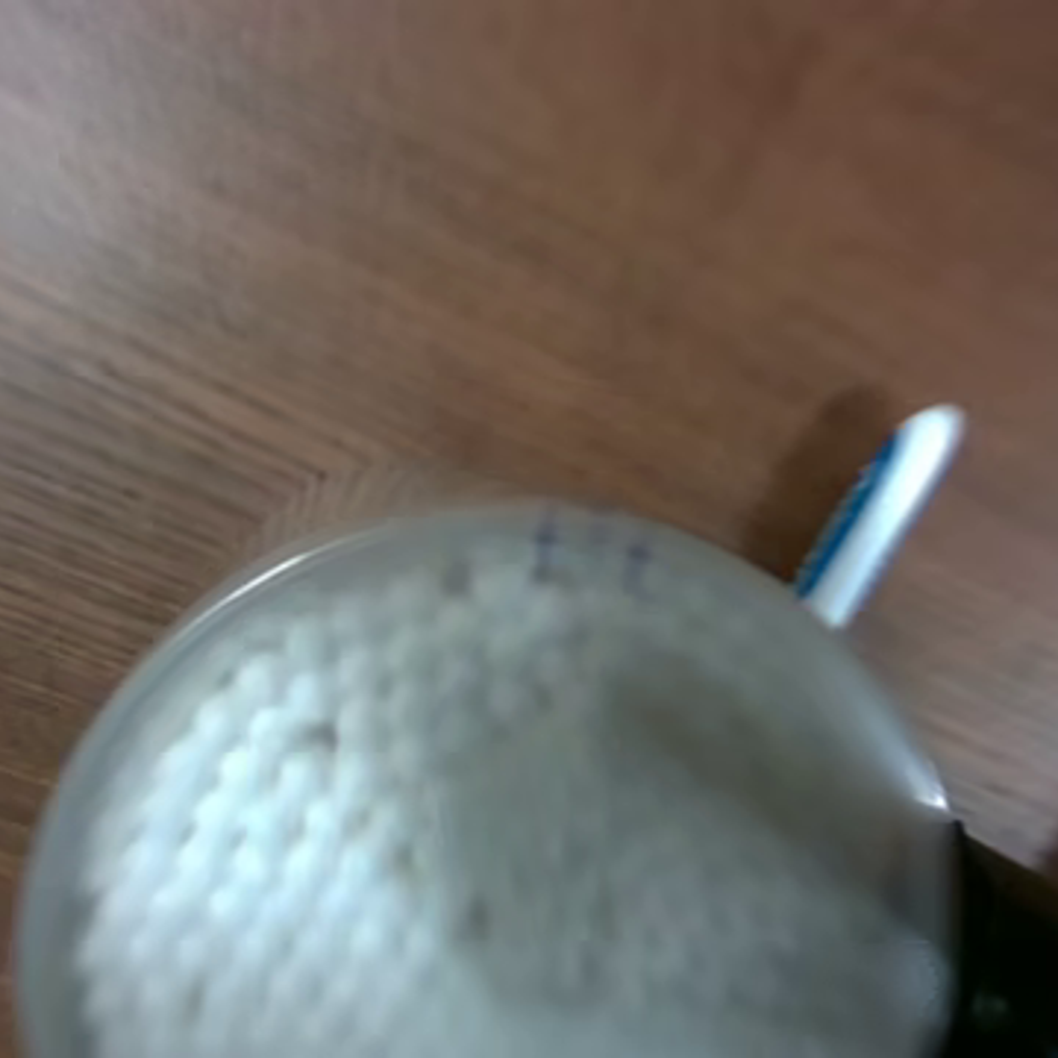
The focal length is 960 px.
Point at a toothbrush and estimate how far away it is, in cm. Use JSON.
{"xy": [877, 515], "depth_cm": 15.4}
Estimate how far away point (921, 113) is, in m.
0.16
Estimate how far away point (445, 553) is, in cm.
7.9
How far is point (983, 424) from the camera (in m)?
0.17
